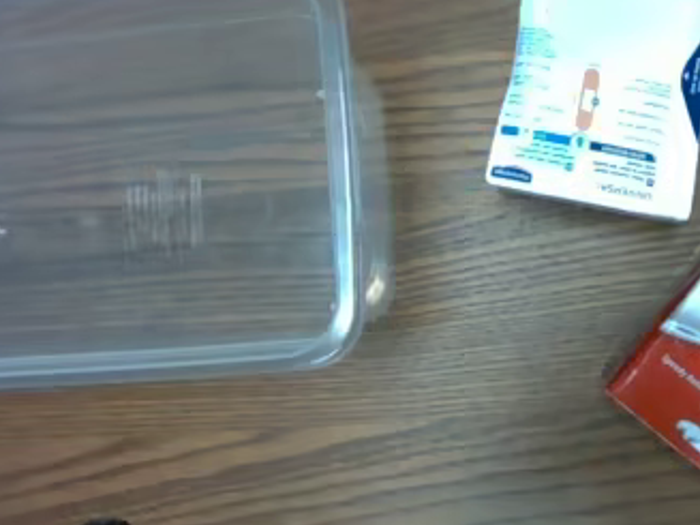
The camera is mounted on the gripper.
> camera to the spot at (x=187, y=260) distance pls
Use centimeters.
34.8 centimeters
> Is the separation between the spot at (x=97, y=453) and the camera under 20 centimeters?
no
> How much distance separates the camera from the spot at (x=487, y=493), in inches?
11.9 inches
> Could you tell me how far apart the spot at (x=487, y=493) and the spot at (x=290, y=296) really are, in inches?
5.0 inches
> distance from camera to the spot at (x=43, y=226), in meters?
0.371 meters
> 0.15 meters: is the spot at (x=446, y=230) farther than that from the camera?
yes
